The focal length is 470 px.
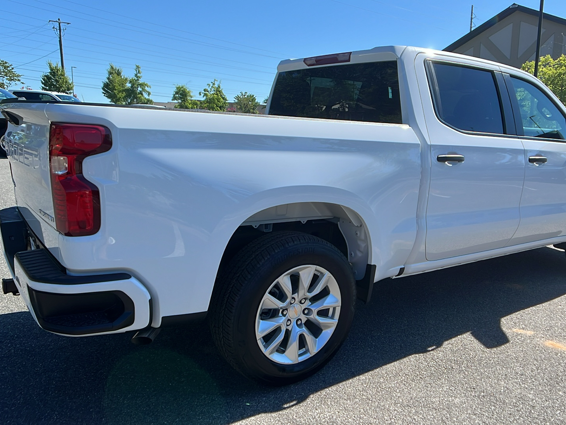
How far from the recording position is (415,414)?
7.78 ft

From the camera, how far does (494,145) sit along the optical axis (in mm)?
3298

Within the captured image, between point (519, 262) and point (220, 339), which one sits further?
point (519, 262)

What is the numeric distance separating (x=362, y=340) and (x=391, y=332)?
10.1 inches

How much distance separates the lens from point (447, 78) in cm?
330

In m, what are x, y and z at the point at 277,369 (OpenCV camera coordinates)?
(-0.03, 0.85, 2.54)

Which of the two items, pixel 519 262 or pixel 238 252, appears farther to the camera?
pixel 519 262

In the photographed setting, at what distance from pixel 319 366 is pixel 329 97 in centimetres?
205

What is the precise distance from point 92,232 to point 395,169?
1.69 meters

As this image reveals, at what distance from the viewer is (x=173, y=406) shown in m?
2.45

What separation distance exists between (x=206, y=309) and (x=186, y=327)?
3.73 ft

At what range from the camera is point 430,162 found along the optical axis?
2.95 m

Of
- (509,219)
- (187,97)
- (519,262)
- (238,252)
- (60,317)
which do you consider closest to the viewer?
(60,317)

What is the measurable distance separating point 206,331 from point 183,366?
0.50m

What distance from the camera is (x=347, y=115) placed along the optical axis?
3533mm

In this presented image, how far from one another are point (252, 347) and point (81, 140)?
49.4 inches

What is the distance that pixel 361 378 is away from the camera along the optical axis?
8.91 feet

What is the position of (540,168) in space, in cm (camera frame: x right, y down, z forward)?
(206, -35, 362)

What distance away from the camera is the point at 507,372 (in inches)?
108

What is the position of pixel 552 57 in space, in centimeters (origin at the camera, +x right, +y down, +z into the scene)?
(1665, -958, 2789)

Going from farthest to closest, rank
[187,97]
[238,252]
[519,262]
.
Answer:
[187,97]
[519,262]
[238,252]

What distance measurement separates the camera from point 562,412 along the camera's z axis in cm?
237
